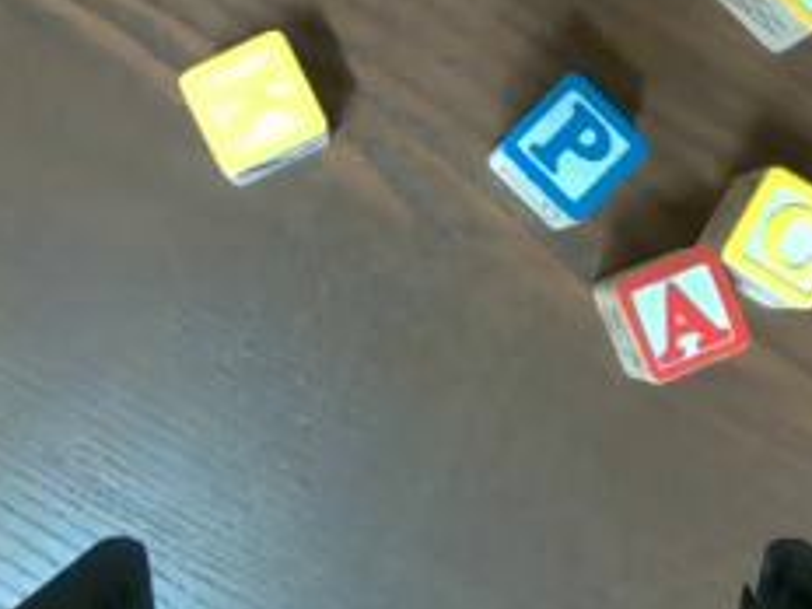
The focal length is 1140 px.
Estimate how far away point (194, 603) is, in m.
0.318
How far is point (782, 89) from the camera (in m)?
0.345
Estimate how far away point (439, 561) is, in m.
0.325
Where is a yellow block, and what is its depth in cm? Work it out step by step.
Location: (250, 99)
Opposite edges: (228, 53), (282, 163)
Size in pixels = √((282 − 228)² + (163 − 53)²) = 123 px
True size ≈ 3.3 cm
Distance from the camera = focal length × true size / size in pixels = 1140 × 3.3 / 123 = 30.6 cm
